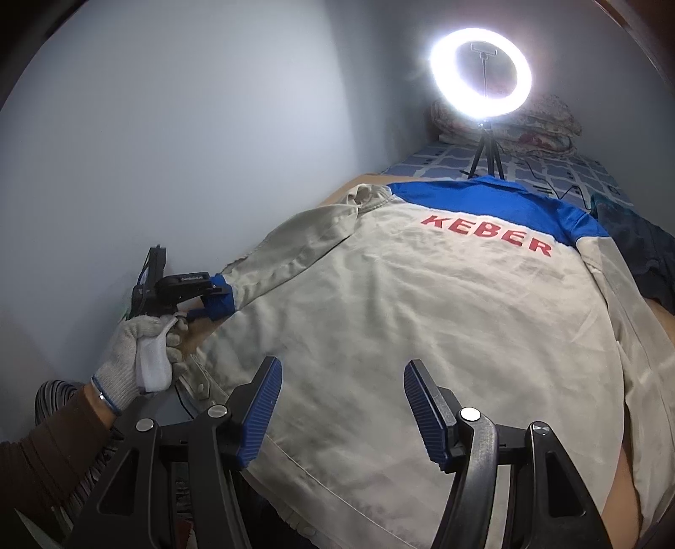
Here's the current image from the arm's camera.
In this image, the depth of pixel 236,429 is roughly 2.8 in.
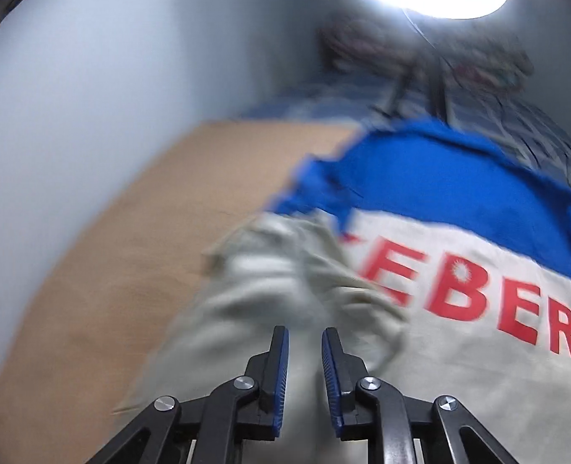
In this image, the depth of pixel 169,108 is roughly 15.6 in.
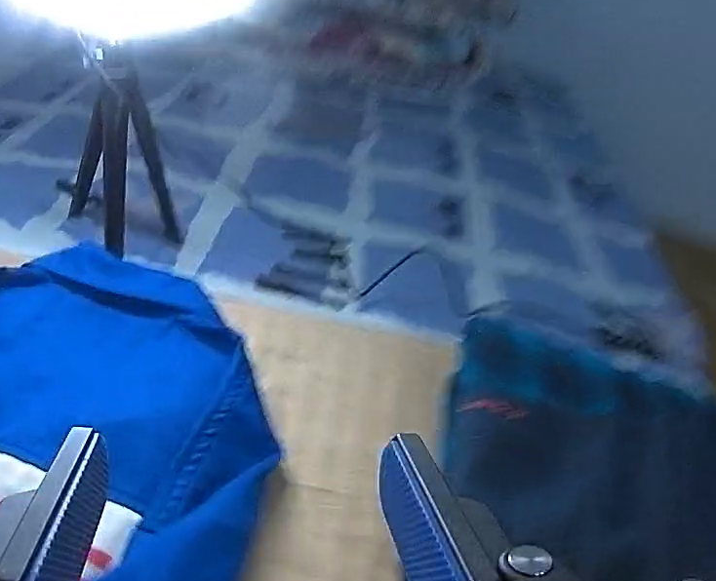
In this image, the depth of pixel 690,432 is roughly 13.4 in.
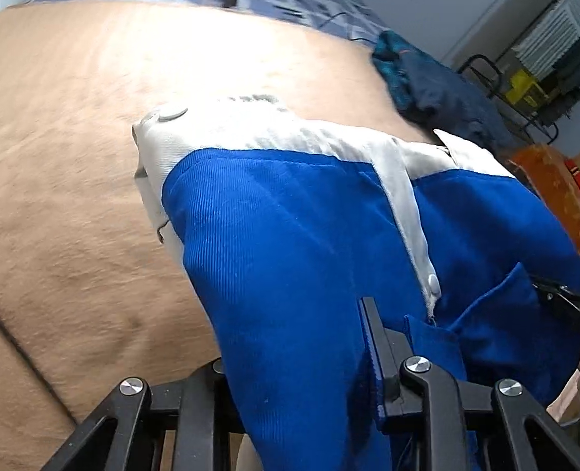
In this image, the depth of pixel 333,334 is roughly 3.4 in.
